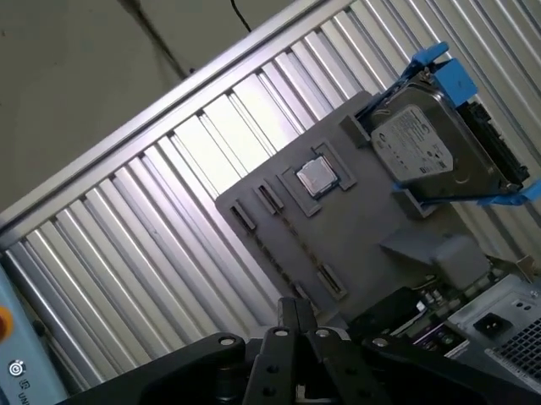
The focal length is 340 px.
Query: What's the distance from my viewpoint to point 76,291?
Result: Approximately 14.3 inches
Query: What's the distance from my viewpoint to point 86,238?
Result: Approximately 14.4 inches
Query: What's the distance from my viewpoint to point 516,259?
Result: Approximately 14.5 inches
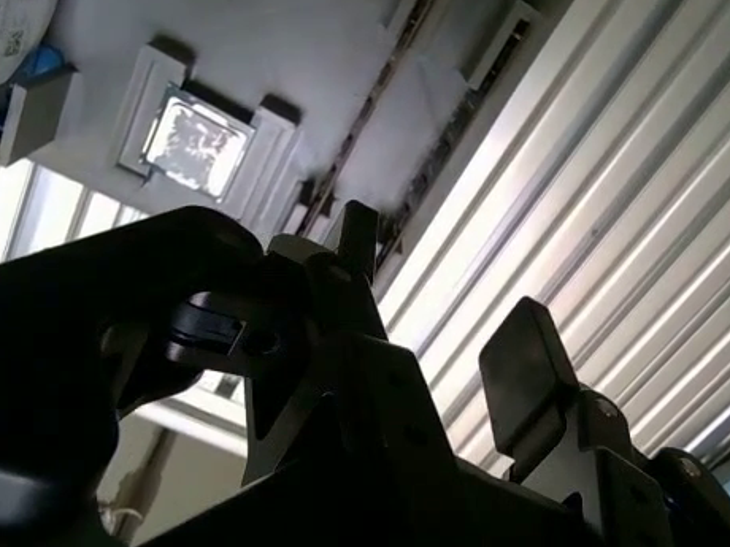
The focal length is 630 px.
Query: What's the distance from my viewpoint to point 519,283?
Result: Approximately 12.2 inches
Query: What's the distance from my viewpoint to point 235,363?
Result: Approximately 4.2 inches
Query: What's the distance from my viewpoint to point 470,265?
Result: Approximately 12.1 inches
